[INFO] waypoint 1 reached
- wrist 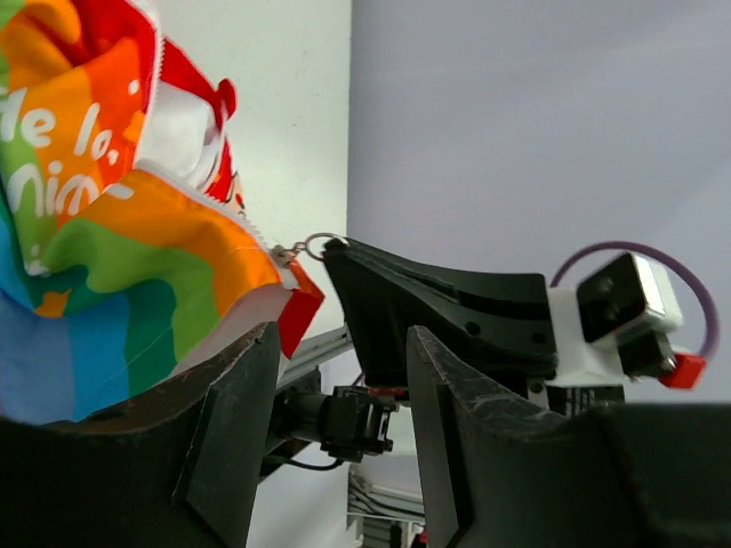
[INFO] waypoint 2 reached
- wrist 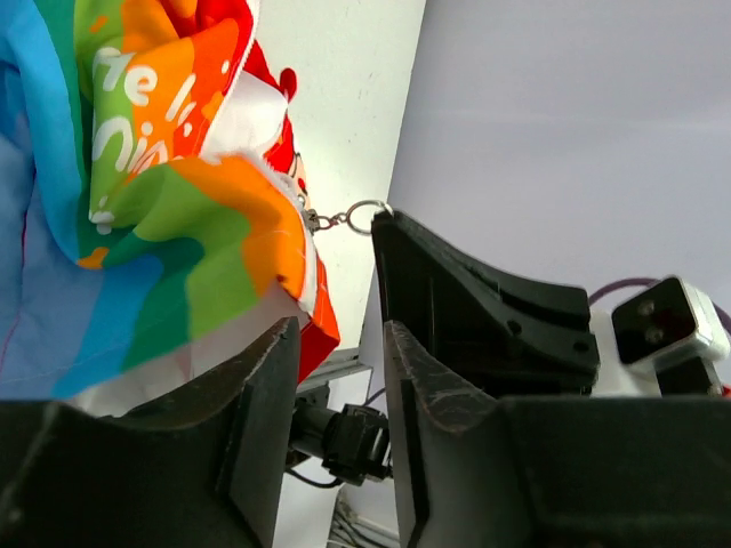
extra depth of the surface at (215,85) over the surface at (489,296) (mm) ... 64
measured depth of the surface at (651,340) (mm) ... 220
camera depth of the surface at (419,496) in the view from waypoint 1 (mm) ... 828
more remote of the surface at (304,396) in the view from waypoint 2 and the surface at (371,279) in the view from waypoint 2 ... surface at (371,279) in the view from waypoint 2
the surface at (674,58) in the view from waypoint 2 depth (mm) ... 710
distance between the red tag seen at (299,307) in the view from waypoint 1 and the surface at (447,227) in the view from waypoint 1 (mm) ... 621
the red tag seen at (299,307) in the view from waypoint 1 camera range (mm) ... 222
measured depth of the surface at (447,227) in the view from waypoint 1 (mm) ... 804
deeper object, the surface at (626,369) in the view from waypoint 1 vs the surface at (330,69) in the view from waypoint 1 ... surface at (330,69) in the view from waypoint 1
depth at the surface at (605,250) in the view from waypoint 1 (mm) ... 714
